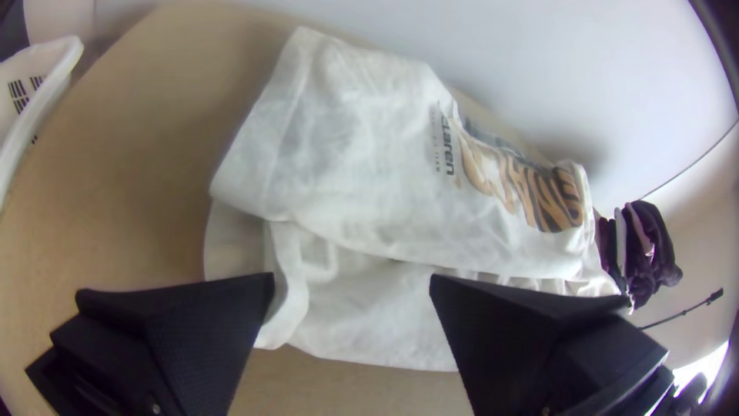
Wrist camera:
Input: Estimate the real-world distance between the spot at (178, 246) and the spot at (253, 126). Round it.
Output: Roughly 9 centimetres.
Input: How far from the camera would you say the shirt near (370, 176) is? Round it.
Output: Roughly 18 centimetres.
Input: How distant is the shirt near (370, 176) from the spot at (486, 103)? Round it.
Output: Roughly 45 centimetres.
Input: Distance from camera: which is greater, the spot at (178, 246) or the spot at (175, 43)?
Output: The spot at (175, 43).
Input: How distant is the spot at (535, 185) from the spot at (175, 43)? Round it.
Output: Roughly 49 centimetres.
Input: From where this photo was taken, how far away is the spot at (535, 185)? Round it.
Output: Roughly 33 centimetres.
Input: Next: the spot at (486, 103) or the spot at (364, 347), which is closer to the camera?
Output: The spot at (364, 347).
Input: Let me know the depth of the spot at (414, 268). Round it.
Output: Roughly 17 centimetres.
